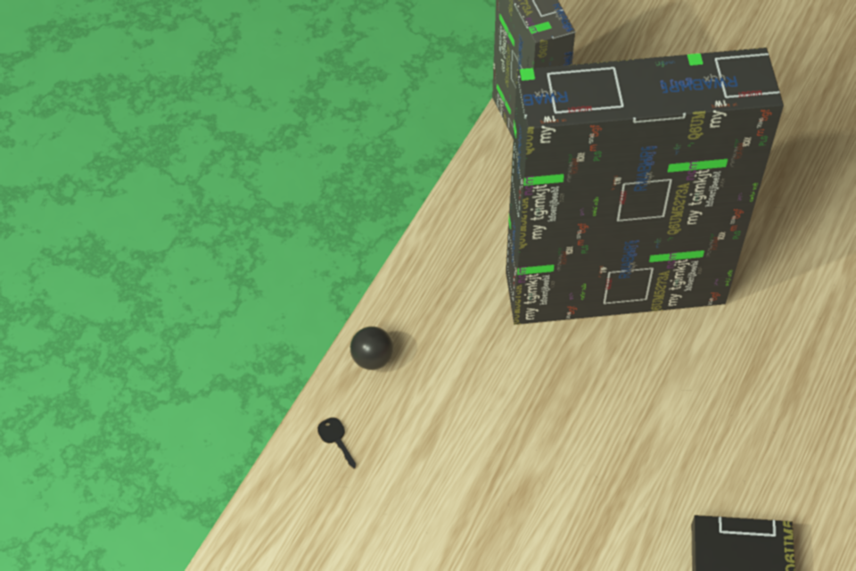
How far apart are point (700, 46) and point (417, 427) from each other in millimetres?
527

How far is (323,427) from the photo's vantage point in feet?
4.441

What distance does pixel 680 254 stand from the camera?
133.9 cm

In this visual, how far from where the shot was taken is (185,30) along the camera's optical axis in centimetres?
250.6

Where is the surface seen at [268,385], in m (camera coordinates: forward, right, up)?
(2.152, -0.224, -0.141)

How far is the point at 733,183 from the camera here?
1255 millimetres

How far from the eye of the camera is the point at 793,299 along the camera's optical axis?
4.669ft

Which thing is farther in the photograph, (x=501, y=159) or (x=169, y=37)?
(x=169, y=37)

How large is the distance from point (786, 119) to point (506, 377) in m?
0.411

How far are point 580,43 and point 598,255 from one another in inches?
13.75

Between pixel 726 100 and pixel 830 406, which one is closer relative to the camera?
pixel 726 100

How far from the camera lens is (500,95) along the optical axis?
151.9cm

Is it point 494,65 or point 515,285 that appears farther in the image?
point 494,65

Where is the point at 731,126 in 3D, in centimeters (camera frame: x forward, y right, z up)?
(118.9, 23.6, 12.3)

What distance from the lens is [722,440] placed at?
1347mm

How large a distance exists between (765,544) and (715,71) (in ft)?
1.291

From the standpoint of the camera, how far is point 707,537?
1.275m
